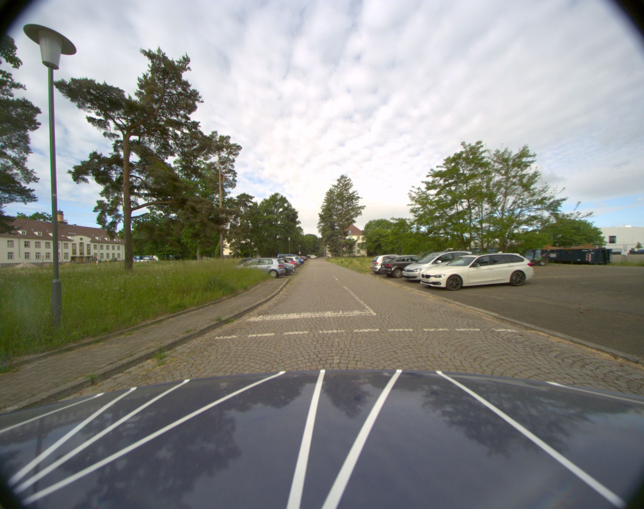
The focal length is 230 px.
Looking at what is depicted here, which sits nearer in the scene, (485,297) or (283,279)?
(485,297)

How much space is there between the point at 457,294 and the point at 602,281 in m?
7.25

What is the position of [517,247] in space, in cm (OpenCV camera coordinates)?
(1909, -97, 2220)

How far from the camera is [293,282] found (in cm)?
1445

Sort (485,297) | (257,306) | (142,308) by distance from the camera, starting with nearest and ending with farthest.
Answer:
(142,308), (257,306), (485,297)

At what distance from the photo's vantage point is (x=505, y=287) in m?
9.98

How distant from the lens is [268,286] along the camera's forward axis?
1220cm

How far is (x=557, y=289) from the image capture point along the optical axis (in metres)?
8.96

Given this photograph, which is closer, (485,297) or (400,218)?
(485,297)

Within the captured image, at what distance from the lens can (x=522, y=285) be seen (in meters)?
9.40

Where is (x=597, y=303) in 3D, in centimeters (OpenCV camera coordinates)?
(812, 138, 669)

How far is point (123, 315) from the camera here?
5125mm

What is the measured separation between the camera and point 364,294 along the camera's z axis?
953 centimetres

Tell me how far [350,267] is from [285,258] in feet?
27.1

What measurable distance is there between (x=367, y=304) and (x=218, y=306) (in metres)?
5.00

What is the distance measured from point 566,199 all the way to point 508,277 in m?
13.3

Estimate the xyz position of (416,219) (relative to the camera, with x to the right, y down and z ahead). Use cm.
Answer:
(912, -362, 2205)

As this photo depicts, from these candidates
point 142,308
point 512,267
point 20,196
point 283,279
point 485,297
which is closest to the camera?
point 142,308

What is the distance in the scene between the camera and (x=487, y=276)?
9201 millimetres

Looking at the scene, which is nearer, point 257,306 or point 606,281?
point 257,306

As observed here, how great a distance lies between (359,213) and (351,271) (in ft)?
178

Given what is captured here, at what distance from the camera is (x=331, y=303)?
26.0 ft

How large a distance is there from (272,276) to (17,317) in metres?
11.8
